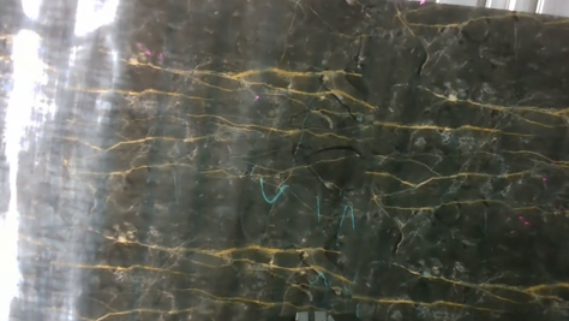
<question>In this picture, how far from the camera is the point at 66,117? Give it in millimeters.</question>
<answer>~458 millimetres</answer>
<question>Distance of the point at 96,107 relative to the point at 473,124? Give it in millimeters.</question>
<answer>~306 millimetres</answer>
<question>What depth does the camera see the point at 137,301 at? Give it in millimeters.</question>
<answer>~470 millimetres</answer>
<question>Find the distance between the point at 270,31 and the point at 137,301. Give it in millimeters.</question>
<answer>~251 millimetres</answer>
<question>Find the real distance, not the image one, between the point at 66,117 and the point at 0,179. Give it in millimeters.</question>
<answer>~78 millimetres</answer>
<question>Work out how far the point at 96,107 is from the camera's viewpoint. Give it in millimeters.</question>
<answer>~455 millimetres</answer>
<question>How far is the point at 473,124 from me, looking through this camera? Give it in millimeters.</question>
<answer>~428 millimetres</answer>
